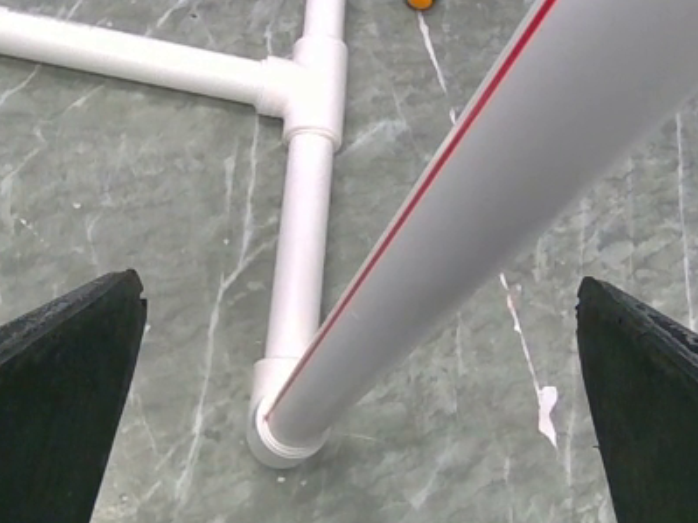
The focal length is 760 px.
Q1. Need depth of pixel (28, 2) from the camera.
A1. About 43.5 cm

Q2. Tell me by how much pixel (473, 13) is farther from the camera than pixel (214, 62).
A2. About 10.0 cm

Q3. Is pixel (481, 219) farther from the camera than pixel (684, 464)?
A3. Yes

Q4. distance from camera to pixel (191, 347)?
A4. About 38.7 cm

Q5. distance camera pixel (160, 483)
A5. About 36.1 cm

Q6. Next, the distance between pixel (191, 347) and pixel (160, 483).
A6. About 6.5 cm

